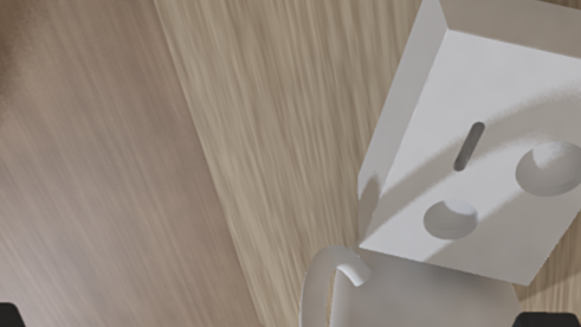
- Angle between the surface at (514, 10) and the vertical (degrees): 0°
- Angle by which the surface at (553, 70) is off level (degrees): 0°
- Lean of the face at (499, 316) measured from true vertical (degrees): 3°
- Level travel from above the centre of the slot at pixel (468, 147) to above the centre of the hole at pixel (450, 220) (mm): 32 mm
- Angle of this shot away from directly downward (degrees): 35°
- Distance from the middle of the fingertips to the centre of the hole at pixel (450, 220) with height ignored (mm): 81 mm
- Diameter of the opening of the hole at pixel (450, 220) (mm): 20 mm
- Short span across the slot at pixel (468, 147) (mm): 4 mm
